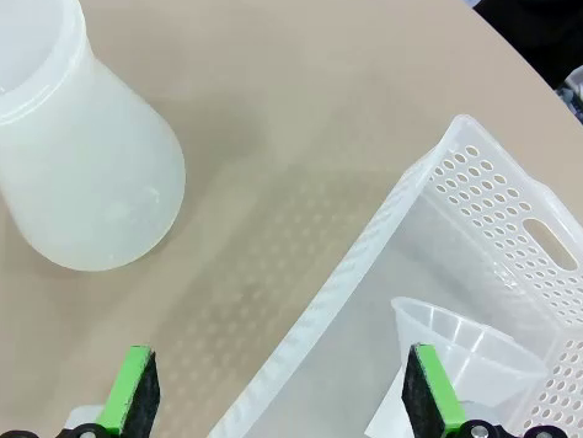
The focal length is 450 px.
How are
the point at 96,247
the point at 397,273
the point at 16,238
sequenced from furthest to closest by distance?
the point at 397,273 > the point at 16,238 > the point at 96,247

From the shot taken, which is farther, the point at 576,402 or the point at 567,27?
the point at 567,27

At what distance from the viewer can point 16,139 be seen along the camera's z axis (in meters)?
0.104

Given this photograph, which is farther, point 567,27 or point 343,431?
point 567,27

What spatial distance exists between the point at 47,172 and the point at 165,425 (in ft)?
0.570

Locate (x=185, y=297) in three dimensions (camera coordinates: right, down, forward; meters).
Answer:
(-0.062, 0.045, 0.252)

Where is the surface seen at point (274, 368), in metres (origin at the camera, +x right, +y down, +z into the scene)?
(-0.008, 0.072, 0.208)

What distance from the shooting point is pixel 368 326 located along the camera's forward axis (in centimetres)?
27.4

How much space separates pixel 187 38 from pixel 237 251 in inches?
5.75

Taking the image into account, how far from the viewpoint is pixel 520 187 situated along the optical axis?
23.7cm

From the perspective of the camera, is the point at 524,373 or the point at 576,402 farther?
the point at 524,373

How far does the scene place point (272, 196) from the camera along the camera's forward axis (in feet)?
0.896

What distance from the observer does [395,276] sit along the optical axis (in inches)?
11.13

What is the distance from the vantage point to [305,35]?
29.7 cm

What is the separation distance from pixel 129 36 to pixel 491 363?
34.1 cm

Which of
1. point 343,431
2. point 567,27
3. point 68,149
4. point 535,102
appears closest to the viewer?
point 68,149

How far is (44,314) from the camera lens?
231 mm

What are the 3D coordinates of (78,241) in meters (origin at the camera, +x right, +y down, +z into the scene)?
(-0.100, 0.010, 0.192)

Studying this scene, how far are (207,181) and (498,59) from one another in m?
0.266

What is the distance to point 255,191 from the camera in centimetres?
27.1

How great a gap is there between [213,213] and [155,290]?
5.7cm

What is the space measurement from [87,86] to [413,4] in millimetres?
296

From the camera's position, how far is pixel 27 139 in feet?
0.349
